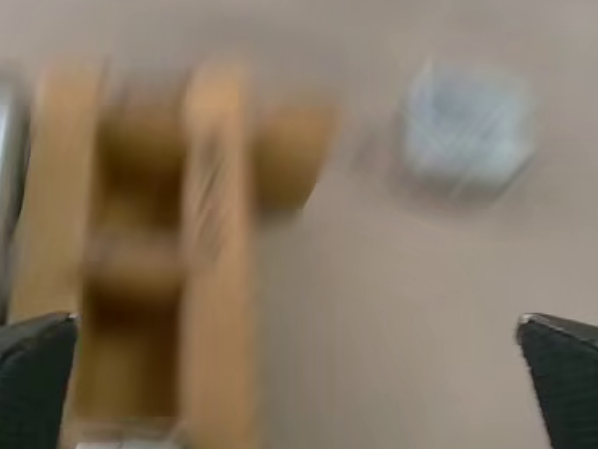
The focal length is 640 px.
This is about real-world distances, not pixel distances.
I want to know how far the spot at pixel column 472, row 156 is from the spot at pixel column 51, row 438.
approximately 0.186 m

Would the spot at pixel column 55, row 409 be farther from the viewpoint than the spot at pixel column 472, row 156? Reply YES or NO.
NO

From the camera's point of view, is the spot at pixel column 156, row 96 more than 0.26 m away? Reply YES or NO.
NO

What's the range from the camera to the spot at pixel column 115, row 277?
approximately 0.167 m

